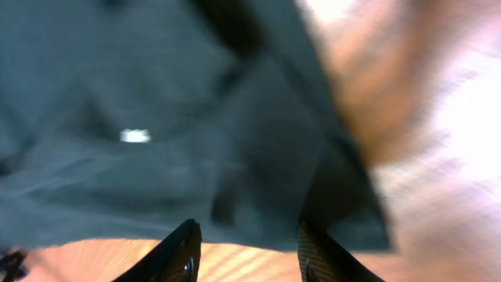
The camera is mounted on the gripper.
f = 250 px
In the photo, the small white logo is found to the left of the gripper.
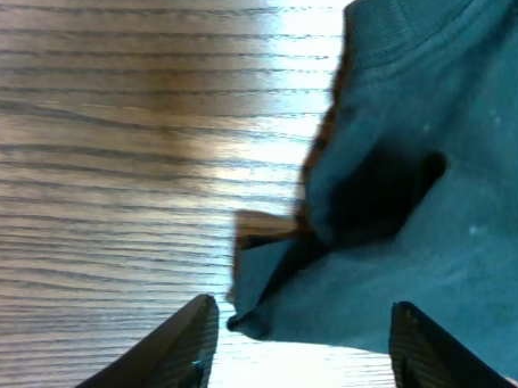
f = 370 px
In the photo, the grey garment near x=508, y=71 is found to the right of the gripper.
